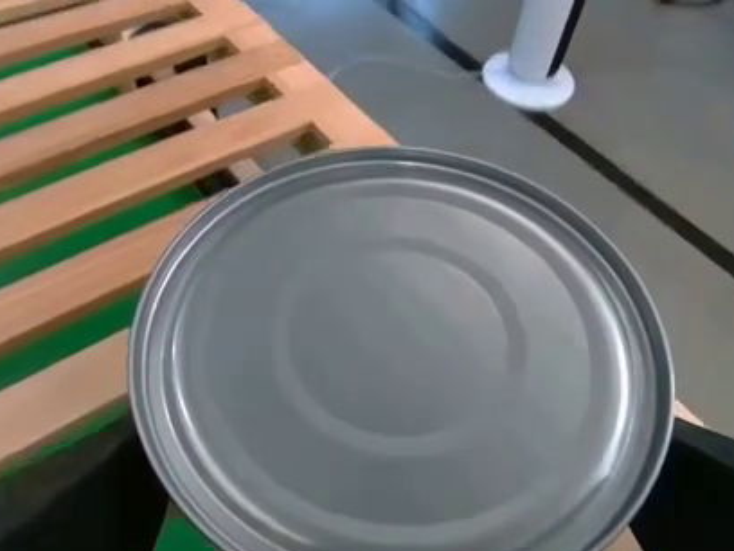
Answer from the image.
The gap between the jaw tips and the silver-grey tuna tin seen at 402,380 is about 2.3 cm.
